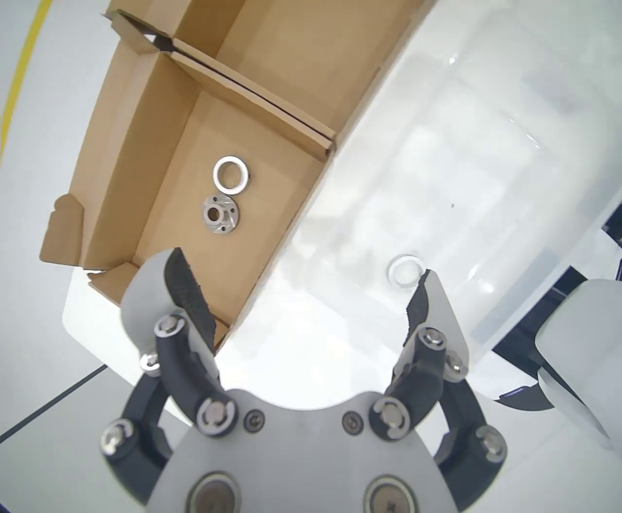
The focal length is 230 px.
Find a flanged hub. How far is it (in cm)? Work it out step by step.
Position in the image: (221, 213)
Opposite edges: (220, 194), (220, 233)
Apparent size = 233 − 194 = 39 px
Actual size ≈ 5.5 cm
Distance = focal length × actual size ÷ apparent size = 230 × 5.5 ÷ 39 = 32.4 cm
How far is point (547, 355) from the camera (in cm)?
31.1
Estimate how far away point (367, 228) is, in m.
0.305
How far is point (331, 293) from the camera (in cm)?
33.0
